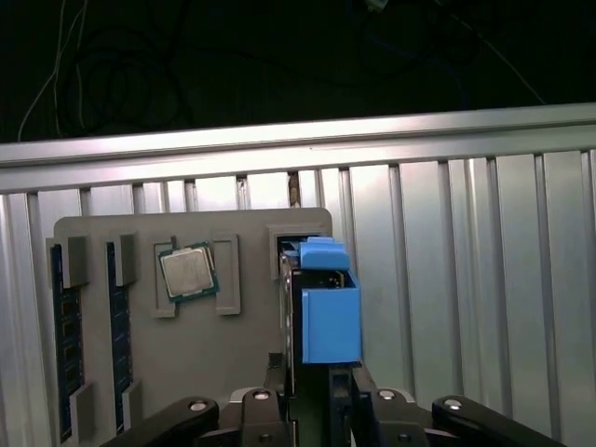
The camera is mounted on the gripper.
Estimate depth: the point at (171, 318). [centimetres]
27.4 cm.
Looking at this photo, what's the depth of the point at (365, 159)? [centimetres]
28.7 cm.
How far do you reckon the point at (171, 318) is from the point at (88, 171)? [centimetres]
12.8 cm.
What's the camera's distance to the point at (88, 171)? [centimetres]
27.7 cm.
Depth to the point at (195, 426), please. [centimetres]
9.5 cm.
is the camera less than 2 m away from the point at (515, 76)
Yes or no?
Yes.
